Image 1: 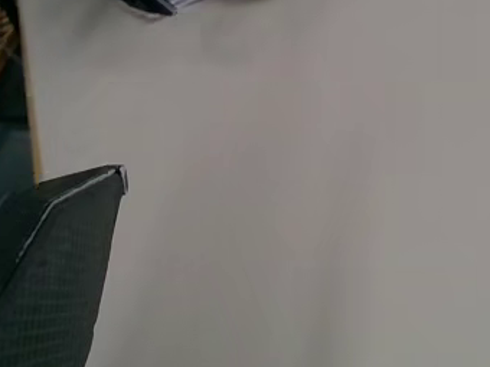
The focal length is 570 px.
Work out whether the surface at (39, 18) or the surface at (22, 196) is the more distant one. surface at (39, 18)
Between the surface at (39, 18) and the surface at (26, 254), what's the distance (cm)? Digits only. 46.5
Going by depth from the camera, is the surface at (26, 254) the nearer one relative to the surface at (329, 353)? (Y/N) Y
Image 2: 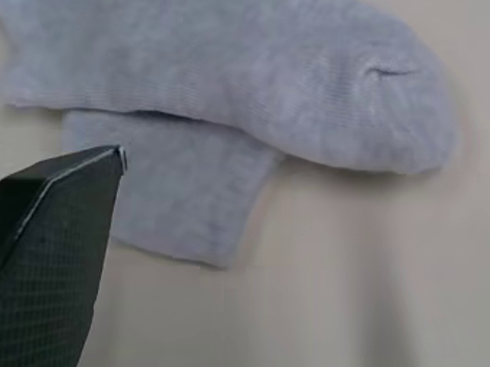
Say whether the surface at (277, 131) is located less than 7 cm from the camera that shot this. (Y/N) N
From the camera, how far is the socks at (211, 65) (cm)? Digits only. 17.1
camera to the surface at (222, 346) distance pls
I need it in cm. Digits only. 16.3
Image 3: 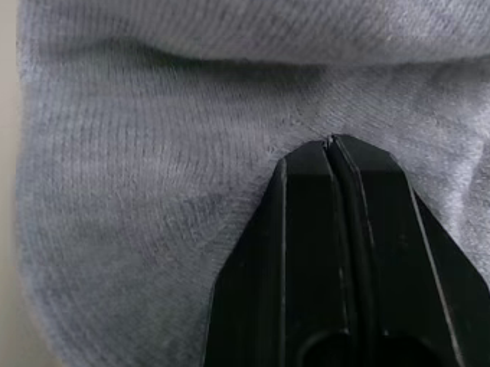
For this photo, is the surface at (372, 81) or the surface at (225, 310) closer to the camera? surface at (225, 310)
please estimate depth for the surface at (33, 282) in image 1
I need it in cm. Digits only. 6.8
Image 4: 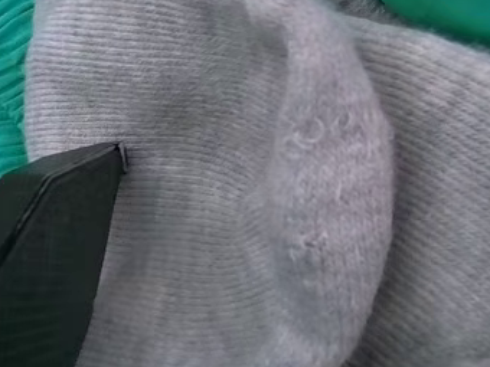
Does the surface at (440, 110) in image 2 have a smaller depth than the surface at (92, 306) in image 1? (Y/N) N
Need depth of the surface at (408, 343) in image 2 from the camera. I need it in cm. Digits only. 15.5
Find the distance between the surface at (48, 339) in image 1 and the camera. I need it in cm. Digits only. 7.2
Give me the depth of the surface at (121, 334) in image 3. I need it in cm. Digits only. 8.2
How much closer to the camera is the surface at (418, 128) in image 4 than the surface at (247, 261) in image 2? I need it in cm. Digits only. 9.4
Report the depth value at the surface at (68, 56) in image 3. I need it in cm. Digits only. 9.4
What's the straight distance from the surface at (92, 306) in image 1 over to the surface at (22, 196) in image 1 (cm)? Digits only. 2.2
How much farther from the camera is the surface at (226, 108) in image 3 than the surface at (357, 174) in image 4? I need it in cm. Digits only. 2.2
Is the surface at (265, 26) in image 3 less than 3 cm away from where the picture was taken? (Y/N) N
